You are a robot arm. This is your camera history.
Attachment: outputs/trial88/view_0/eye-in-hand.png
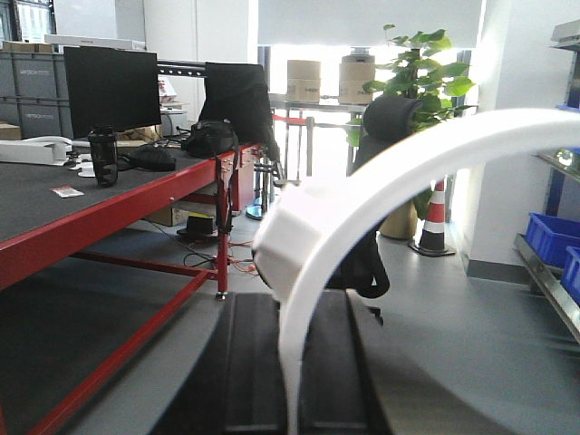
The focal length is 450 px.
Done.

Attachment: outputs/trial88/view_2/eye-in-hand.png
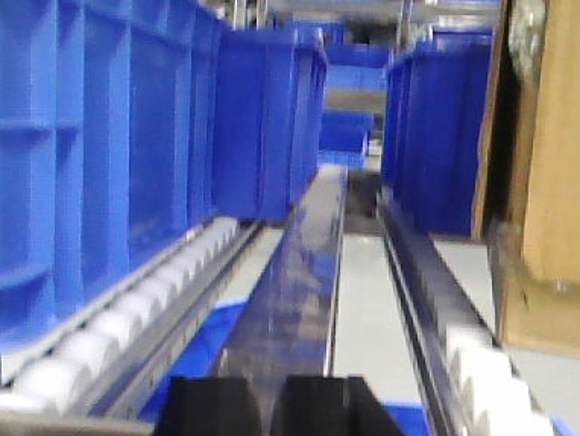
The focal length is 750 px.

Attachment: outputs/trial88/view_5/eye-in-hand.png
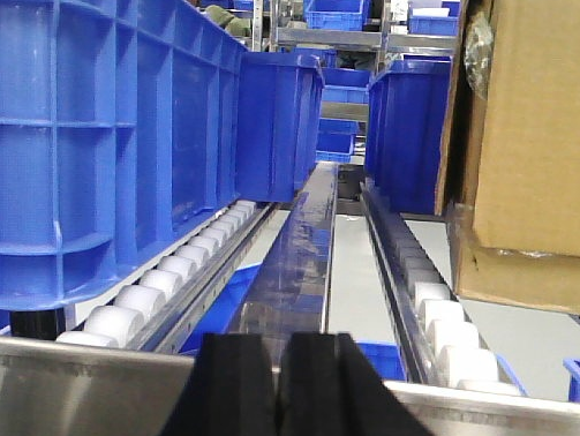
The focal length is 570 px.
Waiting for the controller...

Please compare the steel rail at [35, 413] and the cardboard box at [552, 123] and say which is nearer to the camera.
steel rail
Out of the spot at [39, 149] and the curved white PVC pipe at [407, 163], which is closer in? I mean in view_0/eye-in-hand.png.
curved white PVC pipe at [407, 163]
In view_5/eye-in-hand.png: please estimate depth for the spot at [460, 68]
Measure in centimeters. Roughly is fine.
38
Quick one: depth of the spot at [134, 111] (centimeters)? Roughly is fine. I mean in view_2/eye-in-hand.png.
40
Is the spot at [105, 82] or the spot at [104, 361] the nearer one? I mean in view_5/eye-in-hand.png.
spot at [104, 361]
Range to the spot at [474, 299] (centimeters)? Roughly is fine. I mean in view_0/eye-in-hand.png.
241
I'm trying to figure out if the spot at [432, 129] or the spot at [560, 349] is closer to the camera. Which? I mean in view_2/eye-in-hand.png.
spot at [560, 349]
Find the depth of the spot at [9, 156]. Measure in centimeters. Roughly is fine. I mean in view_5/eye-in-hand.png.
24
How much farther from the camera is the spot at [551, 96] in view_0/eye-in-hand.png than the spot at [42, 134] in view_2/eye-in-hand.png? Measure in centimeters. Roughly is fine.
196
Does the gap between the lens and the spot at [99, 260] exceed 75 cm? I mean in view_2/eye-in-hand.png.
no
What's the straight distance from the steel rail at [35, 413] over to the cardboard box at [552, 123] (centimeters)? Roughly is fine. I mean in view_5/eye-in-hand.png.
29
